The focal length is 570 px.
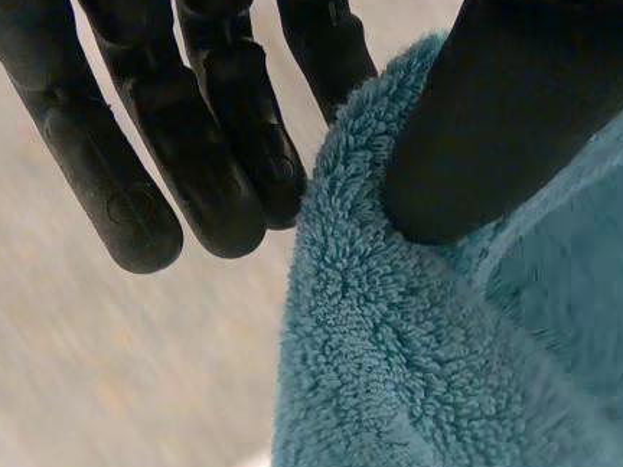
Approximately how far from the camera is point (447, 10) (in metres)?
0.686

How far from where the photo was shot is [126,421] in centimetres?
58.1

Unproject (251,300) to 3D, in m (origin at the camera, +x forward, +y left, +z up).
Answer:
(0.619, 0.066, -0.074)

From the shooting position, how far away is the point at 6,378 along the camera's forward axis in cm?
55.3

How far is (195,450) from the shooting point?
598 mm

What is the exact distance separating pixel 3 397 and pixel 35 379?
0.034 meters

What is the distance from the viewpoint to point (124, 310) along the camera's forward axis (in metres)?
0.585

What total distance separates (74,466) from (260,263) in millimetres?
288

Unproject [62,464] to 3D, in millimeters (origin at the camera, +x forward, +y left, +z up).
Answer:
(564, 257, -239)

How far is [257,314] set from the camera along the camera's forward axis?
0.620 metres

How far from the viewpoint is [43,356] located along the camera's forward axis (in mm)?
563

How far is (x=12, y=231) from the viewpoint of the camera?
56.1 cm

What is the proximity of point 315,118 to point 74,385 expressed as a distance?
0.386 metres

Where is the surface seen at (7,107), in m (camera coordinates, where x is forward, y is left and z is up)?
(0.563, 0.305, 0.127)

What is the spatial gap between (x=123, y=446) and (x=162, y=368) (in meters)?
0.091

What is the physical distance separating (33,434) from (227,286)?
24.8 cm

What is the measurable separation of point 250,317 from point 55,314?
20.1 centimetres

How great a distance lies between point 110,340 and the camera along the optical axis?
1.903 ft
